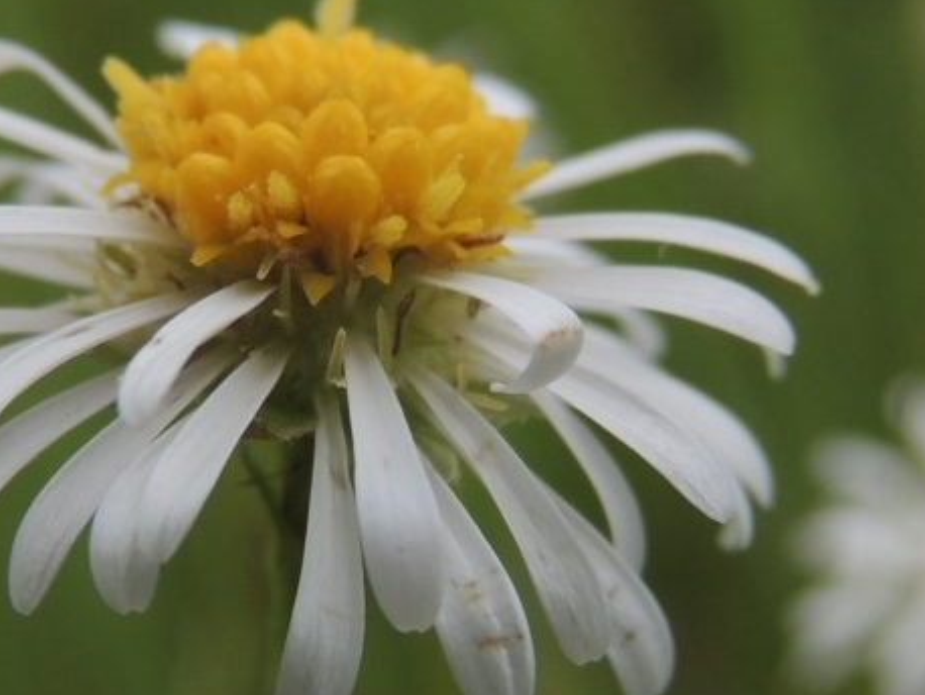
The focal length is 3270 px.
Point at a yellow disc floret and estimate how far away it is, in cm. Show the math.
Location: (320, 150)
Endpoints: (118, 126), (538, 174)
Apparent size = √((538 - 118)² + (174 - 126)²) = 423 px
Real size ≈ 1.0 cm
Depth = focal length · real size / apparent size = 3270 · 1.0 / 423 = 7.7 cm
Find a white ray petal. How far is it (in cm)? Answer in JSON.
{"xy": [322, 597], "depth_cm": 7.0}
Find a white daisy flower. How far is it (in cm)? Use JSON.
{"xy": [301, 340], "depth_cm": 7.7}
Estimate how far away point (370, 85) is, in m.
0.080
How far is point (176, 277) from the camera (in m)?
0.078
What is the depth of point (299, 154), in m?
0.077
